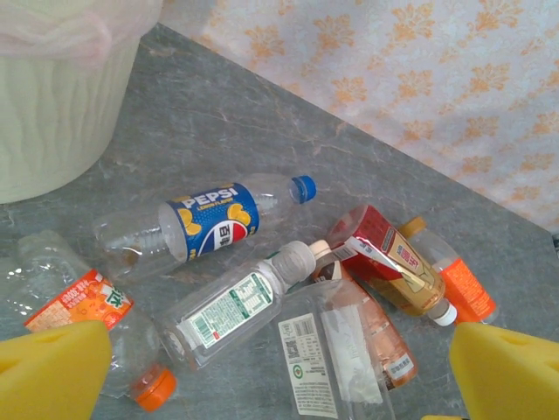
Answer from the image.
What is the Euclidean distance between the spot at (x=555, y=226) and the Pepsi bottle at pixel (x=210, y=223) (mm)? About 790 millimetres.
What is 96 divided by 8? 96 divided by 8 is 12.
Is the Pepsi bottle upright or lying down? Lying down
The Pepsi bottle at pixel (x=210, y=223) and the spot at (x=441, y=160): which one is nearer to the camera? The Pepsi bottle at pixel (x=210, y=223).
What margin of depth does the spot at (x=231, y=281) have over the spot at (x=52, y=122) (mm)? About 76 millimetres.
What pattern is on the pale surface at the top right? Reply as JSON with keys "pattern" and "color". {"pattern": "floral", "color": "orange"}
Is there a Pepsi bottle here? Yes, there is.
